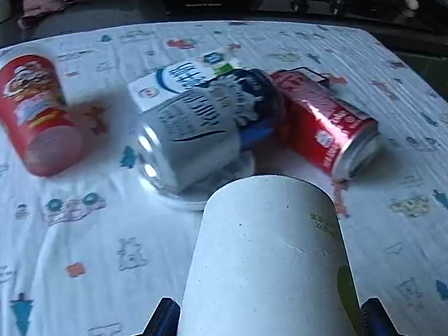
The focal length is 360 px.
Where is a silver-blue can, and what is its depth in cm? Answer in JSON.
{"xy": [204, 128], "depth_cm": 23.8}
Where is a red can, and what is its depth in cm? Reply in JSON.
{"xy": [326, 124], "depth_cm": 28.5}
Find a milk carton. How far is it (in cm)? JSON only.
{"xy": [181, 77], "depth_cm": 31.1}
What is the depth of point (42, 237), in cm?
23.3
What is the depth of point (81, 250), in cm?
23.4
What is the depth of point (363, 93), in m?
0.447
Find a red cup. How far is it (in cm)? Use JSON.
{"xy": [33, 111], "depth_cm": 23.4}
